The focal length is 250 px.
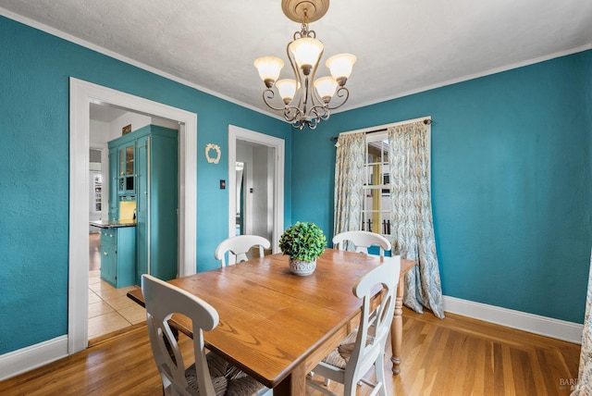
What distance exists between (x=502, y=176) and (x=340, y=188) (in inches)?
70.3

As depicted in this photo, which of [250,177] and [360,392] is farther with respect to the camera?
[250,177]

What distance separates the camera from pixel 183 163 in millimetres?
2787

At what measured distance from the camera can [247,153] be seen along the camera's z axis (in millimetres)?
5969

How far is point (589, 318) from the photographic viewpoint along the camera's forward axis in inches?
56.4

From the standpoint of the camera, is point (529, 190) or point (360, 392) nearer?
point (360, 392)

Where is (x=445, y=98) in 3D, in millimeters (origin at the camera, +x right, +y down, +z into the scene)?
(1713, -1140, 2820)

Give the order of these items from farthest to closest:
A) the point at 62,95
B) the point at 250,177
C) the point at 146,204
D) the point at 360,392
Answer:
the point at 250,177
the point at 146,204
the point at 62,95
the point at 360,392

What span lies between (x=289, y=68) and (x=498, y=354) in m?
3.14

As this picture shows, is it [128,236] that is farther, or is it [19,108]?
[128,236]

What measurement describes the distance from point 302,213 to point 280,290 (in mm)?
2752

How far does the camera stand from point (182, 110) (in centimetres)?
274

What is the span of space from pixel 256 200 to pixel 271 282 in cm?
459

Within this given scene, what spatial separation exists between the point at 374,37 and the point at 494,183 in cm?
191

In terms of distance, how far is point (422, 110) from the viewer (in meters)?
2.96

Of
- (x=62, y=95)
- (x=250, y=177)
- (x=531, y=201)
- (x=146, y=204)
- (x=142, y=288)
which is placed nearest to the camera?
(x=142, y=288)

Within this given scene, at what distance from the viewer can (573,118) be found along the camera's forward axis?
2.18 meters

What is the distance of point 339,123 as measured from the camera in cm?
367

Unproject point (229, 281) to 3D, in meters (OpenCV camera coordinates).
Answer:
(-0.39, 0.50, 1.46)

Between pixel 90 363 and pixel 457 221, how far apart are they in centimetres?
365

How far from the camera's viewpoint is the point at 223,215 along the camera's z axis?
3.16 meters

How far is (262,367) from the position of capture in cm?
73

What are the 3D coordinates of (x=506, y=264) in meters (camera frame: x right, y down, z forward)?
(2.12, 0.67, 2.47)
